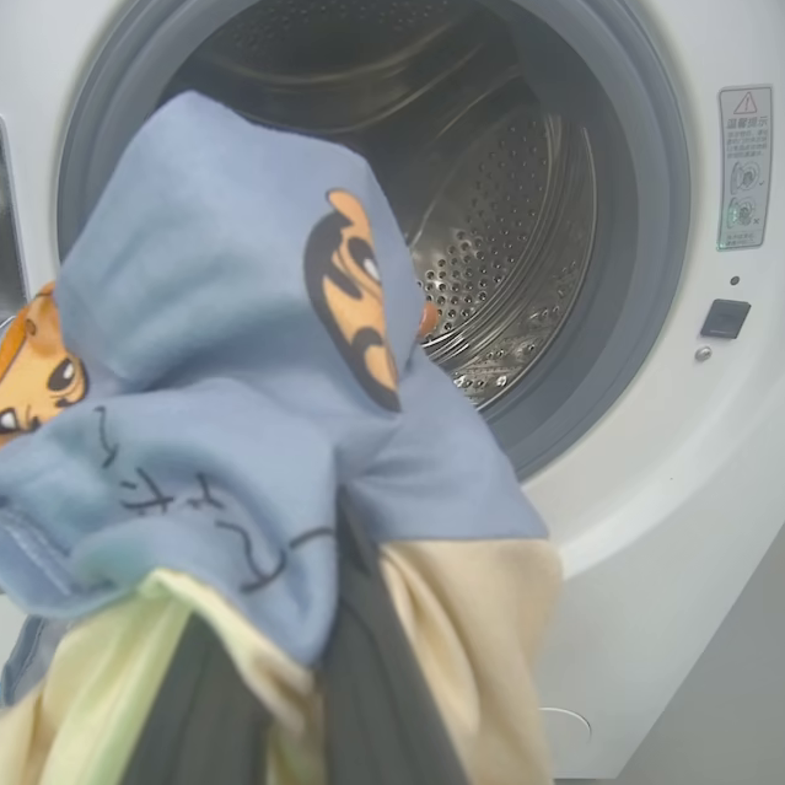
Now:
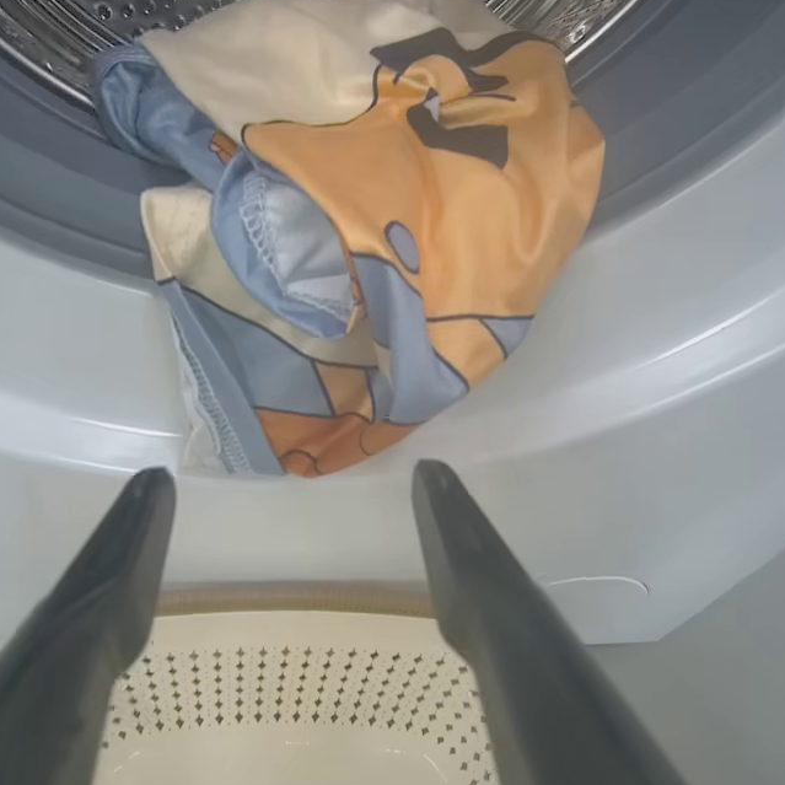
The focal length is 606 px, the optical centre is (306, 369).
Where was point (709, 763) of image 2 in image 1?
out of view
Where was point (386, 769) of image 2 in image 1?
out of view
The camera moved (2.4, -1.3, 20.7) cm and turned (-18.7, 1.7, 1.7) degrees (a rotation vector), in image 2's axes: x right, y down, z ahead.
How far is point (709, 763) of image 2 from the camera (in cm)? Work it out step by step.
In image 1: out of view, so can't triangulate
Depth: about 37.2 cm
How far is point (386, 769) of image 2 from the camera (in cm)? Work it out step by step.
In image 1: out of view, so can't triangulate
Depth: about 36.3 cm
